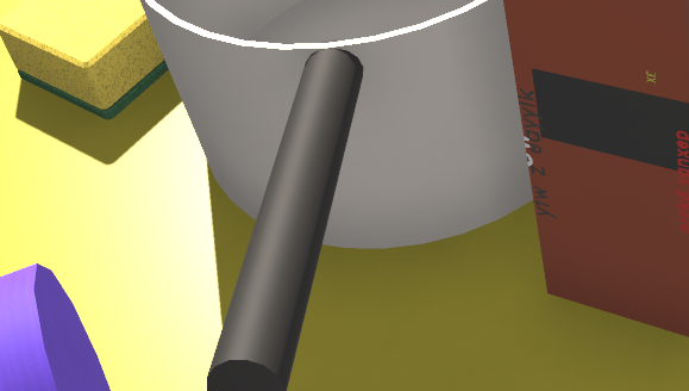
Question: How far is the pot seen at (407, 84) away from the surface at (617, 253)? Use m.
Answer: roughly 0.100 metres

Question: Which of the surface at (421, 216) and the surface at (684, 221) is at the front, depth-wise?
Answer: the surface at (684, 221)

Question: For this photo, is the surface at (613, 204) or the surface at (309, 37) closer to the camera?
Answer: the surface at (613, 204)

Question: Range to the pot seen at (407, 84)? Use m.
Answer: roughly 0.511 metres

Question: Camera-to-surface at (414, 112) range? Use m.
Answer: roughly 0.522 metres

Question: How far do you reckon the surface at (421, 216) is from the surface at (309, 37)? Use m.
Answer: roughly 0.155 metres

Question: Can you estimate how far the surface at (483, 348) is from the surface at (684, 221)? Use m.
Answer: roughly 0.102 metres

Question: Along the viewing direction, how far away is the surface at (617, 253)? Use m.
Answer: roughly 0.502 metres

